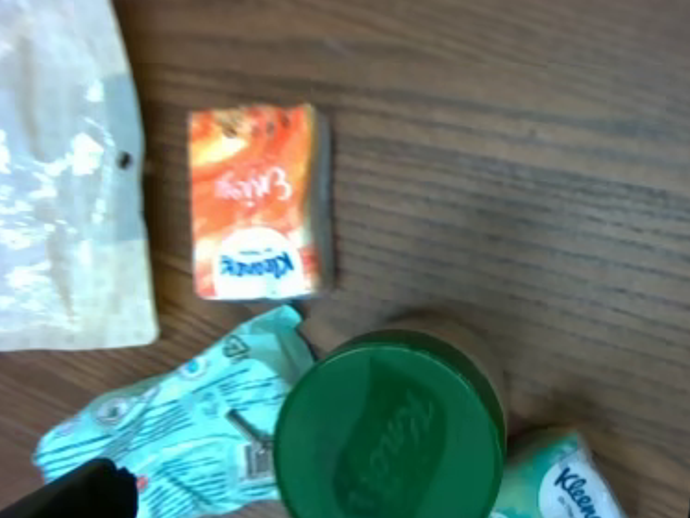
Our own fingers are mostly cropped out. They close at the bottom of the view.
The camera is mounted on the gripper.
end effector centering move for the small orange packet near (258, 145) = Left: 2.6in; up: 0.8in
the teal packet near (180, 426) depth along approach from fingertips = 4.7in
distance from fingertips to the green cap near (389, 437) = 2.9in
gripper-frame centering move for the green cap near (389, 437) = Left: 0.4in; down: 1.5in
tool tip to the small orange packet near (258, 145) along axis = 6.2in
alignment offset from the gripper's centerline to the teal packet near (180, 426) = Left: 3.8in; down: 3.2in
